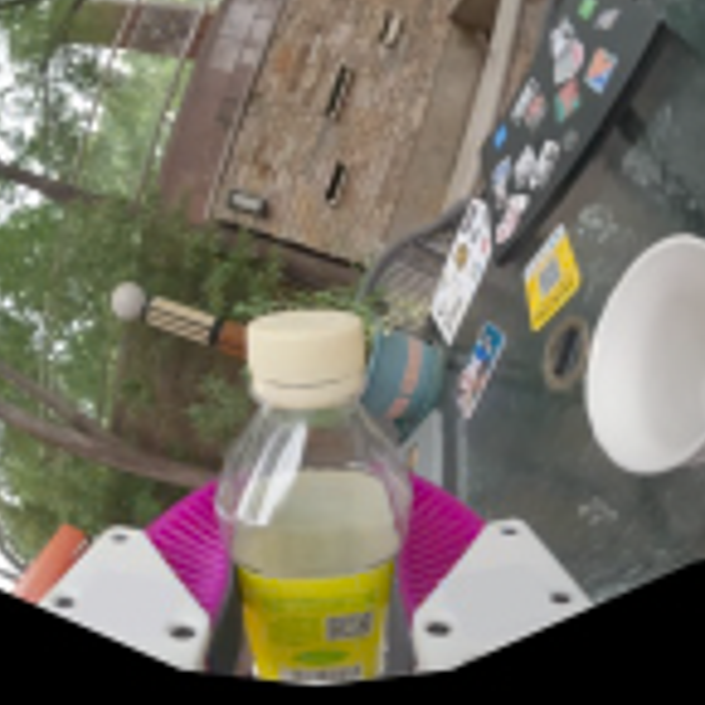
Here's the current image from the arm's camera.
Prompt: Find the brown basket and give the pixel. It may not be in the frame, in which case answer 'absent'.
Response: absent

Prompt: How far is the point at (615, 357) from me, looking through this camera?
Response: 21 cm

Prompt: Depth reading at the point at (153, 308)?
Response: 239 cm

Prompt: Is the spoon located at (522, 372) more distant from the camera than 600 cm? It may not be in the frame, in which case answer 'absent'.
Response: absent

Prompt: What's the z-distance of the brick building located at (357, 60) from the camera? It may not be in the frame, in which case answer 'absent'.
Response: 272 cm

